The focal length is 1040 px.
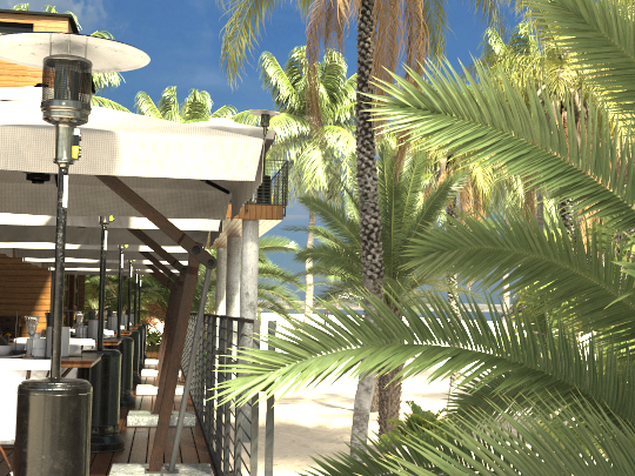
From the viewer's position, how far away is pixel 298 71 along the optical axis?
52.4 m

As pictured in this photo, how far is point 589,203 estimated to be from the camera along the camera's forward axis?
3629 millimetres

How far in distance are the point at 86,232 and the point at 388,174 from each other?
1088 centimetres

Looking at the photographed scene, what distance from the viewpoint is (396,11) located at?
61.7ft

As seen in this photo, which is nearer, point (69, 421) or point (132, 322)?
point (69, 421)

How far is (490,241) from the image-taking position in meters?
5.26

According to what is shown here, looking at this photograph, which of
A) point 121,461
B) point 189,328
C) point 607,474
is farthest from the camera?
point 189,328

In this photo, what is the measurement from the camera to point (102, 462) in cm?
707

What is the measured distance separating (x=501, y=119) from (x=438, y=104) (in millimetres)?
246

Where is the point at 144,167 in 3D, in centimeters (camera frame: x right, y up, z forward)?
(-83, 34, 507)

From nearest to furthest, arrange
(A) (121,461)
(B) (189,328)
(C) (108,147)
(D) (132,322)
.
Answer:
(C) (108,147) < (A) (121,461) < (B) (189,328) < (D) (132,322)

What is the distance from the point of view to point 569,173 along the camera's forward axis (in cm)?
371

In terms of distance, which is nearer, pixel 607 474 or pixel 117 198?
pixel 607 474

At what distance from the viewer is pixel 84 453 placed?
14.5 ft

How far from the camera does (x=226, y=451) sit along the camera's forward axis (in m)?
5.87

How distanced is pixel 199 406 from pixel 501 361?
653 centimetres

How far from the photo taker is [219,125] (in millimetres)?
24194

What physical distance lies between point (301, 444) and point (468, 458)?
19748 mm

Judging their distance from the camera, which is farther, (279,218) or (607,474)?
(279,218)

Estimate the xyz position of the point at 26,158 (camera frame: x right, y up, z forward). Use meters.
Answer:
(-1.37, 0.38, 5.00)

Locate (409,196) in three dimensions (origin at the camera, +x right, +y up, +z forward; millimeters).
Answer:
(1896, 845, 21290)

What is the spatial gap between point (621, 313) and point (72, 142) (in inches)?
101

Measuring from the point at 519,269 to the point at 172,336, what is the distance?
16.5 ft
